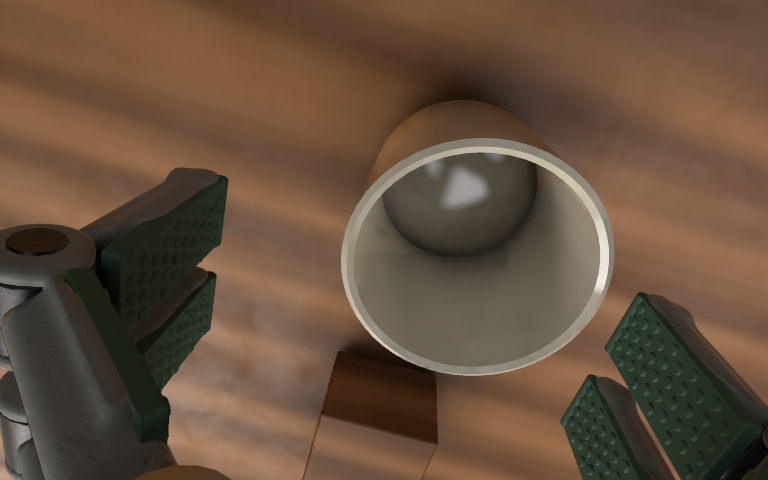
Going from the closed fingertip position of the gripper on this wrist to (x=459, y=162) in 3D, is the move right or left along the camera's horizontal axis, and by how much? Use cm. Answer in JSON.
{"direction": "right", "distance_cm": 2.7}

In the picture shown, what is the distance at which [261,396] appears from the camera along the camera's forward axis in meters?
0.292

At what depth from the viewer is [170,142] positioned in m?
0.226

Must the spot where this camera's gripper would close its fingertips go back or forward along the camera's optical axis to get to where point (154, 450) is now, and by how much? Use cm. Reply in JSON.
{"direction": "back", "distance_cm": 7.8}

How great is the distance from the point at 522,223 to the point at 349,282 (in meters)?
0.108

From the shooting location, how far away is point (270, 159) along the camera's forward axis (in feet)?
0.738

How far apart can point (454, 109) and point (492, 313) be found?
8.1 cm

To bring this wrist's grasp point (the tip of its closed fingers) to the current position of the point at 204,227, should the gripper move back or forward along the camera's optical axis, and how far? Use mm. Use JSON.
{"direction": "back", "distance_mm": 22}

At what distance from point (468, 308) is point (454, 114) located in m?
0.078

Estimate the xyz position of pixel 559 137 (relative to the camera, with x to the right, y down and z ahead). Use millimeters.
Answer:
(79, -46, 209)

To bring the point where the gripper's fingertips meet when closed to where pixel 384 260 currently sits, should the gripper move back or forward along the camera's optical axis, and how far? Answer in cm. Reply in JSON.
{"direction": "forward", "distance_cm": 6.0}

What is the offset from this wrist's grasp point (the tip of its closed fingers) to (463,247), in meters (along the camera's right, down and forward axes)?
(0.032, -0.016, 0.096)

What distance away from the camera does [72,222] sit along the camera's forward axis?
0.249 metres

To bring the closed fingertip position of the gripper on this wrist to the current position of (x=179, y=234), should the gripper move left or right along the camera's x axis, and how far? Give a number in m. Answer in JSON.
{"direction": "left", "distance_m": 0.052}

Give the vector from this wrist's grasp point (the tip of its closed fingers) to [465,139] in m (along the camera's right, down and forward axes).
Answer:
(0.015, -0.048, -0.006)

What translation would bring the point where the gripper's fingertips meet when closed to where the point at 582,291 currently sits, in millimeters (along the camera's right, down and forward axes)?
(57, -3, 18)

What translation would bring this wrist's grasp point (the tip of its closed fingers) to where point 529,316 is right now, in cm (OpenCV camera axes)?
(4.6, 0.8, 3.9)

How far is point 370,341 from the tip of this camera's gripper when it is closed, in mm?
139

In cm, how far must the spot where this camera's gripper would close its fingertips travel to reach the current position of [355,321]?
13.2

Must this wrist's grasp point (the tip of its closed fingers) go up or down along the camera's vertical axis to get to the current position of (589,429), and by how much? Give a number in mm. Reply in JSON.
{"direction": "down", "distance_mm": 33}
